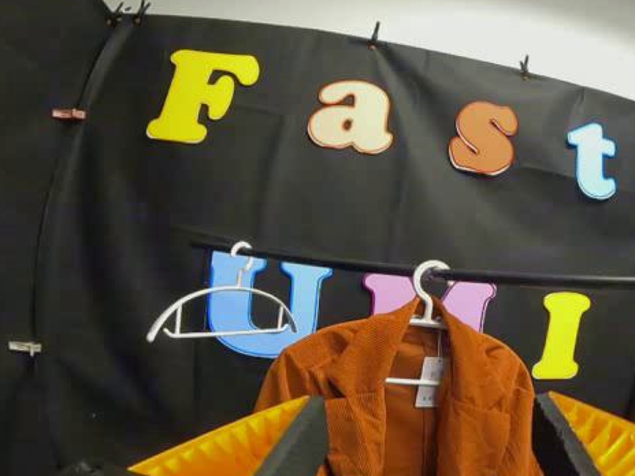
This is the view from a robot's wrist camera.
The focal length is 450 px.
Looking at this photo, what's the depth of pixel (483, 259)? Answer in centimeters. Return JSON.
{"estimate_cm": 114.4}

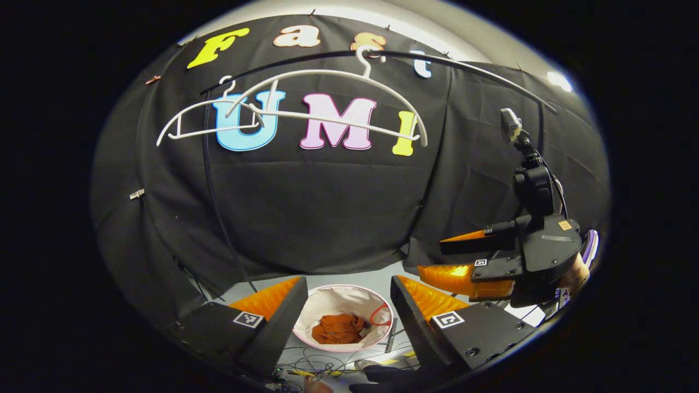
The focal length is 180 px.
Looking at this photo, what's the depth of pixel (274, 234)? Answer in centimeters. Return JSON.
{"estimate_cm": 89.7}

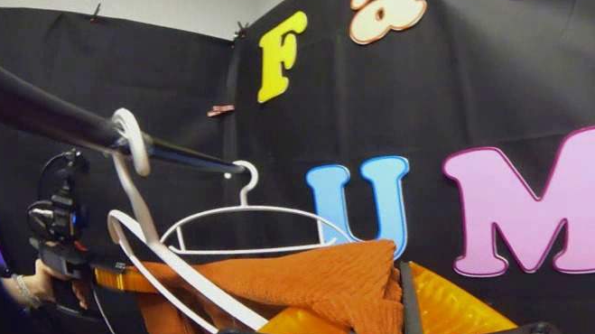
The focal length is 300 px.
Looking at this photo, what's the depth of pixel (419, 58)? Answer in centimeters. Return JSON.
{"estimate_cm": 51.9}

